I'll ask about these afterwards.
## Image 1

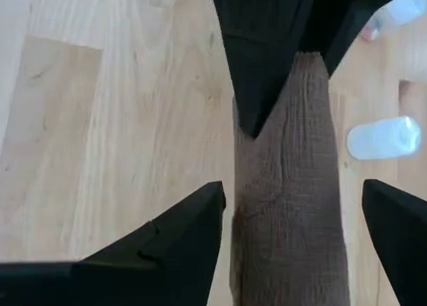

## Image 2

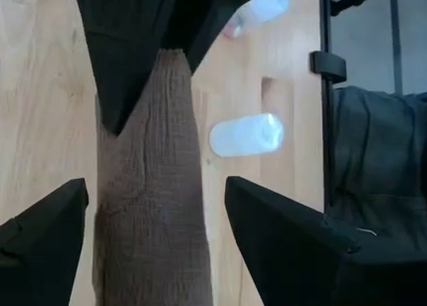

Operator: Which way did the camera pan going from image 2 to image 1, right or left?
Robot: left
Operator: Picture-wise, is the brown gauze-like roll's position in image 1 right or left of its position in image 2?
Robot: right
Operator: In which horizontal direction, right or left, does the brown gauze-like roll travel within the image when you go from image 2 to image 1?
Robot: right
